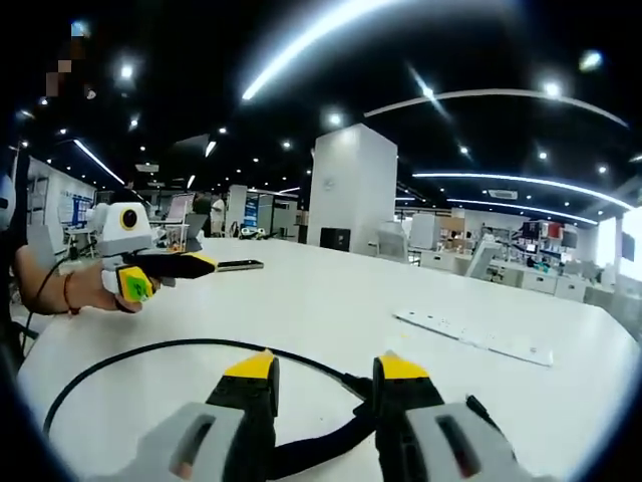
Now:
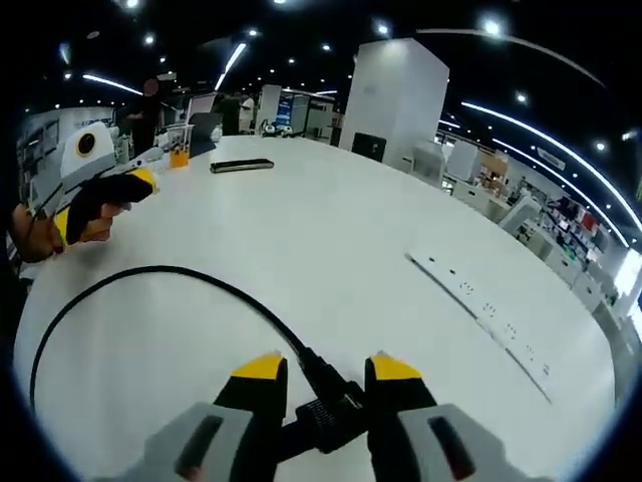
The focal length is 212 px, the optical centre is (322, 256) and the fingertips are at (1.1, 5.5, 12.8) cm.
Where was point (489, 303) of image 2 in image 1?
[466, 327]
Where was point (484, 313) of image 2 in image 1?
[463, 334]
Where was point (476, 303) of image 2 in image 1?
[456, 330]
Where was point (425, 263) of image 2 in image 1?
[408, 316]
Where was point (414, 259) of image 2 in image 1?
[398, 316]
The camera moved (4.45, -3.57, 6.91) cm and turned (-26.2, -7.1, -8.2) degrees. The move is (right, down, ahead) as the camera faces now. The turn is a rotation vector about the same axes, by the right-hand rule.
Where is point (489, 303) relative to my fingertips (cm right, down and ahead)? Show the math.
Match in image 1: (466, 327)
Lens distortion: too large to triangulate
Estimated depth ≈ 20.6 cm
Right of the camera ≈ 21.4 cm
Down from the camera ≈ 6.0 cm
Offset = (right, down, depth) - fingertips = (21.4, 6.0, 20.6) - (1.1, 5.5, 12.8) = (20.3, 0.5, 7.8) cm
Between the fingers? no
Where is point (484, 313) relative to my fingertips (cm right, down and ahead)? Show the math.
Match in image 1: (463, 334)
Lens distortion: too large to triangulate
Estimated depth ≈ 19.0 cm
Right of the camera ≈ 19.0 cm
Down from the camera ≈ 6.7 cm
Offset = (right, down, depth) - fingertips = (19.0, 6.7, 19.0) - (1.1, 5.5, 12.8) = (17.9, 1.2, 6.2) cm
Between the fingers? no
